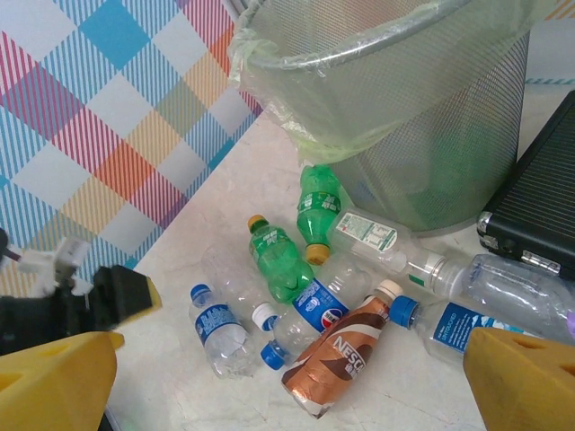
Taking depth into account, the spot at (288, 94) and the spot at (48, 353) are 9.9in apart.
The spot at (282, 205) lies at a distance from the spot at (47, 233) of about 16.9in.
The distance of the spot at (455, 294) from the spot at (416, 185) is about 4.5in.
From the viewpoint, the spot at (282, 205) is farther than the spot at (416, 185) by approximately 9.6in.
The spot at (47, 233) appears at a camera distance of 24.9in.
The spot at (501, 264) has a depth from the camera of 13.2in.
Depth comparison of the spot at (455, 294) and the spot at (48, 353): the farther is the spot at (455, 294).
The spot at (288, 94) sits 11.3in from the camera.
